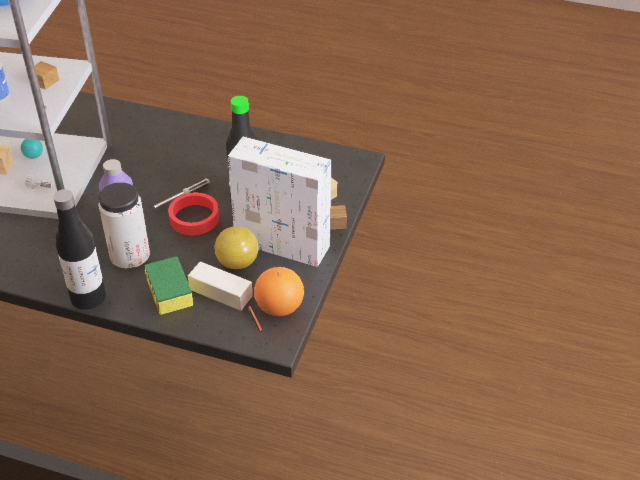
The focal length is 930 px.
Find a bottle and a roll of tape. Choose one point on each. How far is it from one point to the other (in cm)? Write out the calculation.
Bottle: pixel (77, 255), depth ≈ 148.5 cm
Roll of tape: pixel (196, 226), depth ≈ 169.2 cm
Gap in the image plane ≈ 17.1 cm
Depth gap = 169.2 - 148.5 = 20.7 cm
Straight-line distance = √(gap in the image plane² + depth gap²) = √(17.1² + 20.7²) = 26.8 cm
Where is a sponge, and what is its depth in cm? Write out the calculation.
Pixel: (168, 285)
Edges: (151, 290), (186, 279)
Apparent span = √((186 - 151)² + (290 - 279)²) = 37 px
True span ≈ 6.2 cm
Depth = focal length × true span / apparent span = 930 × 6.2 / 37 = 155.8 cm
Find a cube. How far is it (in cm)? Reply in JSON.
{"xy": [338, 217], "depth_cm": 169.8}
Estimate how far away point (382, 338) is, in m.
2.624
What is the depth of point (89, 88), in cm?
349.9
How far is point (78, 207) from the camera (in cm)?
175.9
